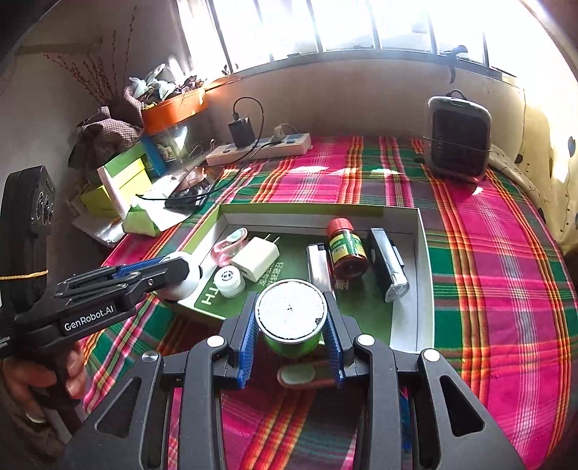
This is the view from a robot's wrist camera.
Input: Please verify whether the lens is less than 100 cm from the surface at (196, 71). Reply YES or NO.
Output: YES.
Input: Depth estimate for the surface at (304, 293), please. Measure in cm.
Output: 10.3 cm.
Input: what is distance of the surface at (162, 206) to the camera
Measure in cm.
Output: 34.2 cm.
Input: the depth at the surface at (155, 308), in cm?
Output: 21.9 cm.
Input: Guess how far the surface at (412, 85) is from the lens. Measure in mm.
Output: 350 mm.
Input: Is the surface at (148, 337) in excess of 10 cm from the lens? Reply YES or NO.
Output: YES.
